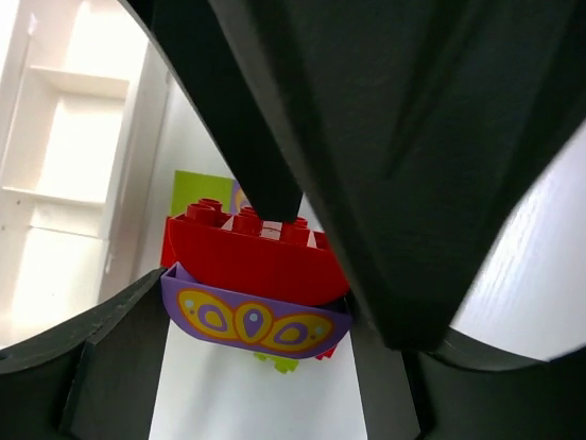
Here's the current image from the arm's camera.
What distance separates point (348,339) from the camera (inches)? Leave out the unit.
11.6

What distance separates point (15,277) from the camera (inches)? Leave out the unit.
11.8

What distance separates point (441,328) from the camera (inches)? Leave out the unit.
2.8

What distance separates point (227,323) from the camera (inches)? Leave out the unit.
5.2

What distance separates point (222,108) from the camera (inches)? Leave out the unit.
4.7

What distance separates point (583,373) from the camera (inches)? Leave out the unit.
1.6

